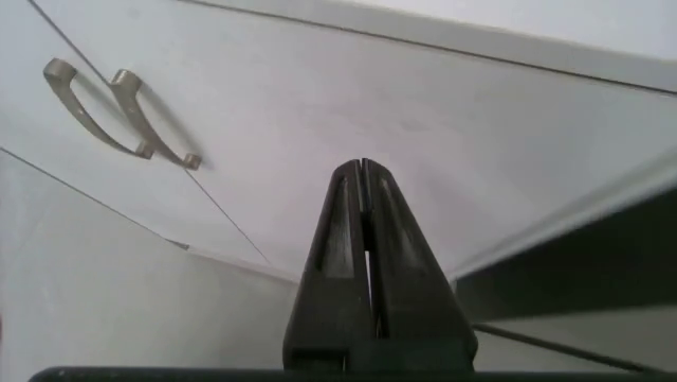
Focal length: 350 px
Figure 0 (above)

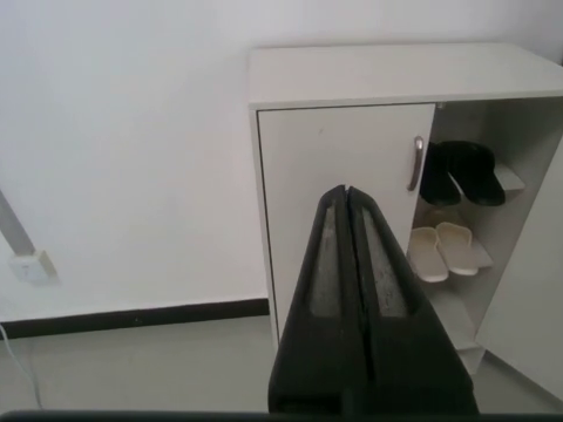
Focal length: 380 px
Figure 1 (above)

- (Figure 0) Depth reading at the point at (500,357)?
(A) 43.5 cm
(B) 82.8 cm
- B
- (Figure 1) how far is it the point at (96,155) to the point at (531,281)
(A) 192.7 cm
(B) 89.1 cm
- B
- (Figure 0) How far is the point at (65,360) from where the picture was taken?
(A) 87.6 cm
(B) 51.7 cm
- A
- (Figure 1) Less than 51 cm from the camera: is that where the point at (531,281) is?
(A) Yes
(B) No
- B
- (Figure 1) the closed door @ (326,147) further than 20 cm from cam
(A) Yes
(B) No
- A
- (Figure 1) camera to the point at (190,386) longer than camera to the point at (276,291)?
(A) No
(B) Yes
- B
